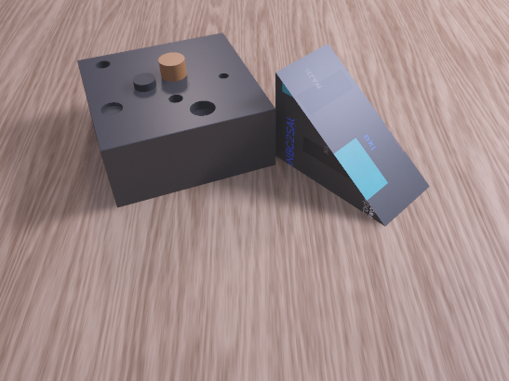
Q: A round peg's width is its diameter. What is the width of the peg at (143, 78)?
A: 2.0 cm.
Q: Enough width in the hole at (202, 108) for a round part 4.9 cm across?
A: No.
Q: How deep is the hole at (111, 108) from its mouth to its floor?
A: 0.4 cm.
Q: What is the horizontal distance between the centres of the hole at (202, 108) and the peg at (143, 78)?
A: 6.7 cm.
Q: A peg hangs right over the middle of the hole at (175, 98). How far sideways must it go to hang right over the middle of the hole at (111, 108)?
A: 5.6 cm.
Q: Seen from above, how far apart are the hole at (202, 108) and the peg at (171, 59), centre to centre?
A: 6.4 cm.
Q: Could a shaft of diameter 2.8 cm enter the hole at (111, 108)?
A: No.
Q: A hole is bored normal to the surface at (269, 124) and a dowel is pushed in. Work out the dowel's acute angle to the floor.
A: 0 degrees.
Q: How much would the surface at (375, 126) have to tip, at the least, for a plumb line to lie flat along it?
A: 54 degrees.
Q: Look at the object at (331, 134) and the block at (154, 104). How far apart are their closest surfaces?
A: 0.5 cm.
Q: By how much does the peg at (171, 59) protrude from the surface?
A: 1.7 cm.
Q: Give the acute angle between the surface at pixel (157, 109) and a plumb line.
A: 90 degrees.
